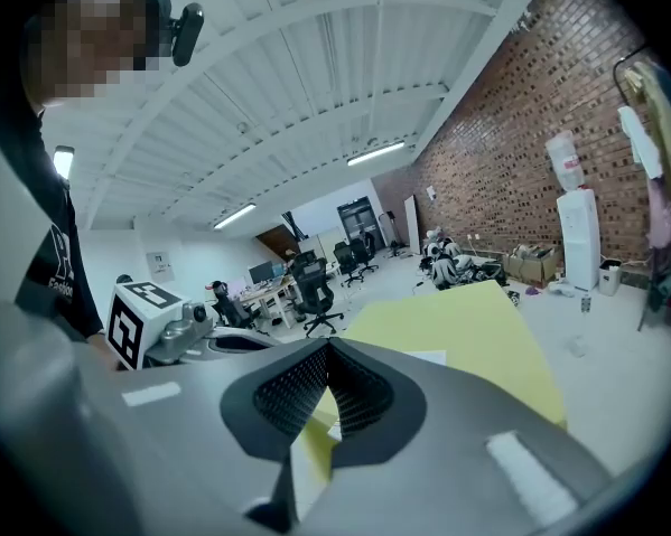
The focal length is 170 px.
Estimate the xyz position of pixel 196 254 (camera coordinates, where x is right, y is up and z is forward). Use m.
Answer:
(-3.190, 0.264, 3.223)

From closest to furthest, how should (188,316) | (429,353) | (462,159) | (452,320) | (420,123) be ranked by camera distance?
(188,316), (429,353), (452,320), (462,159), (420,123)

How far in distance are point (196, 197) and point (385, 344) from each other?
3.514m

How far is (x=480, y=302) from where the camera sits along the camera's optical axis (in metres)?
0.481

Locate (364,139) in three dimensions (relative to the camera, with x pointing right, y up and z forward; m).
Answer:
(0.606, 2.589, 2.861)

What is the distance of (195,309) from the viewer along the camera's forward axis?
0.495ft

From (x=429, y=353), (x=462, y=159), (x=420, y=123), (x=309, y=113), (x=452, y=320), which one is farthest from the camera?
(x=420, y=123)

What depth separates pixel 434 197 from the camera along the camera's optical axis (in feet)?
11.759

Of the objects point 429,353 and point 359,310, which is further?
point 359,310

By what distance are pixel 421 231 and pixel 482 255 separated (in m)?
2.488

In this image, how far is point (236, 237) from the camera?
4771mm

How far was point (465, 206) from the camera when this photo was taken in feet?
8.506

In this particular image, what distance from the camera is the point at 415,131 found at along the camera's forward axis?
2.970 meters

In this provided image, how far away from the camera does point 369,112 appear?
6.165 ft

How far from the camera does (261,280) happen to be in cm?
352.0

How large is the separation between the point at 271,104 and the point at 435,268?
120.56 inches

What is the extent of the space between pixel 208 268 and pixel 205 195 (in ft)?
5.665

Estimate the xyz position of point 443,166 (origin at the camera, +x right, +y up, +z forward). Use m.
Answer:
(2.160, 1.989, 2.709)

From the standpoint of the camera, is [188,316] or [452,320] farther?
[452,320]

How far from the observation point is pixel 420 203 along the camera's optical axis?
439.4 centimetres

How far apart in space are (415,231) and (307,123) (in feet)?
14.096

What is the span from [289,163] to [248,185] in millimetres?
1006
